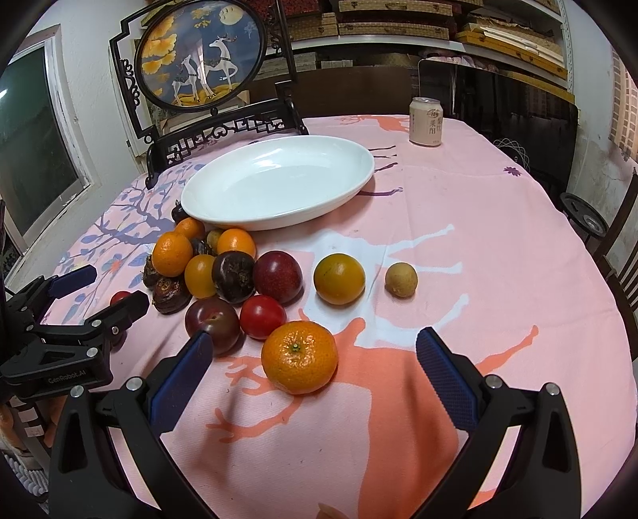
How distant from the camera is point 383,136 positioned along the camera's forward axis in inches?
17.27

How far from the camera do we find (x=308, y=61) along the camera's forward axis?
924 mm

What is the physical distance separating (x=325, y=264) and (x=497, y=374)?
0.145 m

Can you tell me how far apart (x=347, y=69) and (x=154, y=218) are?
1.074 meters

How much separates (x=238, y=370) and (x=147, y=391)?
0.305 ft

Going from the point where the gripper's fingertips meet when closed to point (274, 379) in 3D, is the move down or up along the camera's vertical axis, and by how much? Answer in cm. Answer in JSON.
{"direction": "down", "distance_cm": 2.9}

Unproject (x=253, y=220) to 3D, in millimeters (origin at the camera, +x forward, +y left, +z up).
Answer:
(209, 55, 36)

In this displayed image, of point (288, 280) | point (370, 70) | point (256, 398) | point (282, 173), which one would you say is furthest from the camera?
point (370, 70)

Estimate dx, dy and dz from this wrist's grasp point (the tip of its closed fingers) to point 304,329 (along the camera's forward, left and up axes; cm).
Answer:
(0.5, 0.8, -0.2)

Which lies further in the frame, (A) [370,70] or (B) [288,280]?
(A) [370,70]

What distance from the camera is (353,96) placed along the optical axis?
968 mm

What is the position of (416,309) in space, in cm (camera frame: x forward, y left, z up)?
(16.5, -7.3, -3.5)

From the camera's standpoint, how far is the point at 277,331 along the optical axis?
137 mm

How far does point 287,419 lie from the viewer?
122 mm

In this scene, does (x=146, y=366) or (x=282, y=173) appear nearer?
(x=146, y=366)

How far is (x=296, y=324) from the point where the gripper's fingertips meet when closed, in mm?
15

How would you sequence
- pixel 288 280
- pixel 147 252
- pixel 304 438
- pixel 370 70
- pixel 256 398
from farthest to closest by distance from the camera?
pixel 370 70, pixel 147 252, pixel 288 280, pixel 256 398, pixel 304 438

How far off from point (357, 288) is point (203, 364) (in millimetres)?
110

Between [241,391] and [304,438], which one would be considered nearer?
[304,438]

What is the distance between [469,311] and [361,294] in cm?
8.6

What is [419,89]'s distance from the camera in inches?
31.91

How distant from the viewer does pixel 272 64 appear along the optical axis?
3.109 ft

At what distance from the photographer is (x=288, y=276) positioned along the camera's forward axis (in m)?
0.174

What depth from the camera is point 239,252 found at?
7.54 inches

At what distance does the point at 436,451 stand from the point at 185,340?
0.192 m

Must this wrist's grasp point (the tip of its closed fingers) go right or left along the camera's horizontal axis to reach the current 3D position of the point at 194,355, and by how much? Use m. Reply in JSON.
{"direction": "left", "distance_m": 0.053}

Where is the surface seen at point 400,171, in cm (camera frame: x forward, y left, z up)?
(31.4, -12.0, 12.6)
